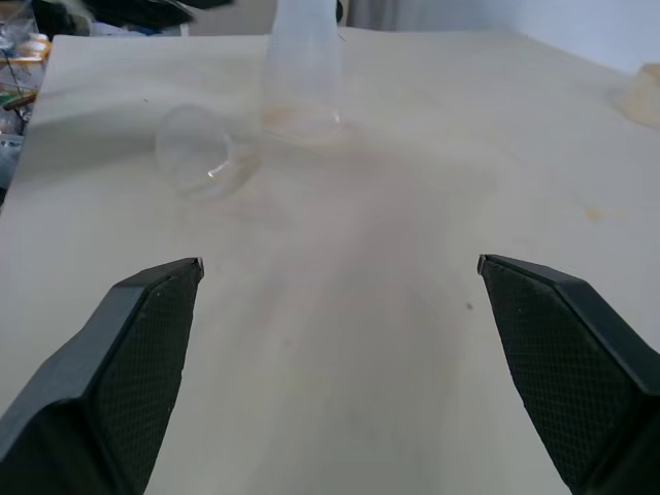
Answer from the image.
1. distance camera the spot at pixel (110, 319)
0.066 meters.
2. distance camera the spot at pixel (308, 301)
0.228 meters.
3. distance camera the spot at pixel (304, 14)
0.337 meters.
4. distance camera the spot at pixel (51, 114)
0.400 meters.
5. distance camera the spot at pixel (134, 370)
0.065 meters.
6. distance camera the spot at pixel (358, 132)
0.406 meters.
